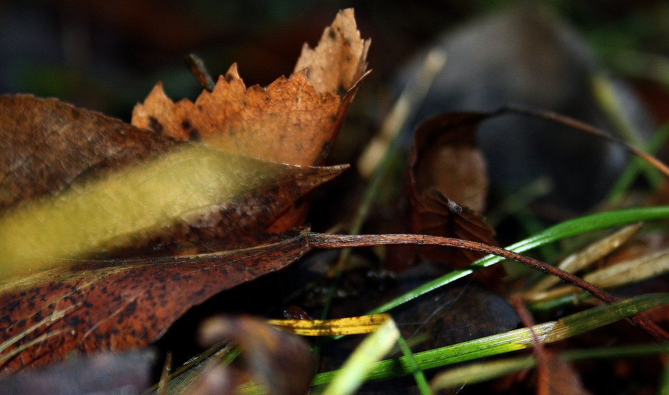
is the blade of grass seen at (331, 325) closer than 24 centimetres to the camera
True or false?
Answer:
true
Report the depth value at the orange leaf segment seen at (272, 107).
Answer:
10.2 centimetres
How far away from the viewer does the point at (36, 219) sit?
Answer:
10.4 centimetres
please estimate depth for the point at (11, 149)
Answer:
10.4 centimetres
